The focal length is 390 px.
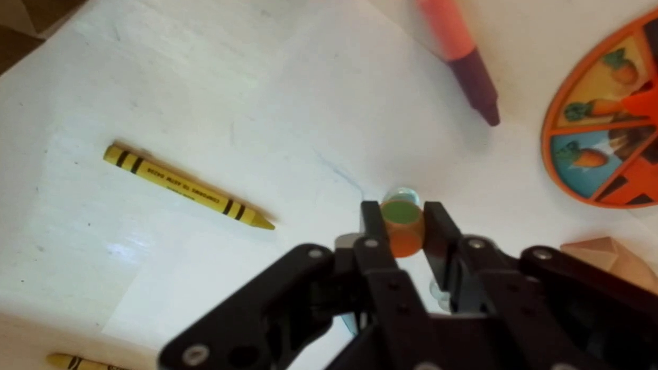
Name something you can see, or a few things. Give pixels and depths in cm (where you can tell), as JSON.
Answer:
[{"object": "small see-through orange-brown cylinder", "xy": [403, 240]}, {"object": "yellow crayon", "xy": [183, 185], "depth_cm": 18.5}, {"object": "clear glass bead", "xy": [402, 194]}]

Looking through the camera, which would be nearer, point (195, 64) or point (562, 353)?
point (562, 353)

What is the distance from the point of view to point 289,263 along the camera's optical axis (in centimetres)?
11.4

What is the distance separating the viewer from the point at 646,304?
9.8 cm

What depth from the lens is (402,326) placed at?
0.270 ft

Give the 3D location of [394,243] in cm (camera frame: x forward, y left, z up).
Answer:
(16.2, -2.7, -2.5)

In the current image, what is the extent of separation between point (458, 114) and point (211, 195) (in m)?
0.120

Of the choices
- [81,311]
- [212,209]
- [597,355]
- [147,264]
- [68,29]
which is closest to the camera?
[597,355]

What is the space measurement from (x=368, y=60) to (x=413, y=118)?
32 millimetres

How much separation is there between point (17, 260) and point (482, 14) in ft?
0.908

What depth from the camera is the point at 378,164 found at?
0.180 metres

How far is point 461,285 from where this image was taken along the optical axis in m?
0.124

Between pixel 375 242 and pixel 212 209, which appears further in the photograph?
pixel 212 209

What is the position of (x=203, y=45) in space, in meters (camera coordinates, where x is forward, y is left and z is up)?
(0.149, 0.048, 0.053)

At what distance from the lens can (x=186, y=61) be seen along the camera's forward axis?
15.3cm

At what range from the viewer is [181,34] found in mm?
147

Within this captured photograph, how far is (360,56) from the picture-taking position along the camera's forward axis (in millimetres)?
149

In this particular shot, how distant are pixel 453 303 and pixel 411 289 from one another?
1.73 inches
